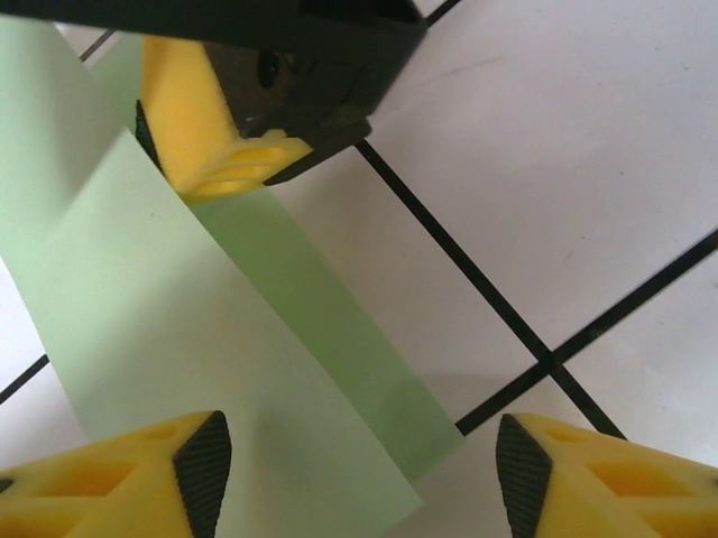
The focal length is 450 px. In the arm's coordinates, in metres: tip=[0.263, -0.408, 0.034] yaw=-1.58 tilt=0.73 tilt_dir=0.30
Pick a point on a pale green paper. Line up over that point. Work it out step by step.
Pale green paper: pixel (155, 331)
Going straight down, the gripper lands at: (389, 420)
Offset right in the picture ≈ -0.078 m
Offset up in the picture ≈ 0.026 m
Picture right, in the arm's axes = (cos(yaw), sin(yaw)) = (cos(-1.58), sin(-1.58)) = (-0.009, -1.000)
Picture up, in the arm's axes = (-sin(yaw), cos(yaw)) = (1.000, -0.009)
Move = offset right × picture right + offset up × picture up = -0.078 × (-0.009, -1.000) + 0.026 × (1.000, -0.009) = (0.027, 0.078) m
Target = tip + move = (0.263, -0.408) + (0.027, 0.078) = (0.290, -0.330) m
Length of the move = √(0.027² + 0.078²) = 0.083 m
Lined up to begin with (within 0.02 m)? 0.083 ≥ 0.02, so no
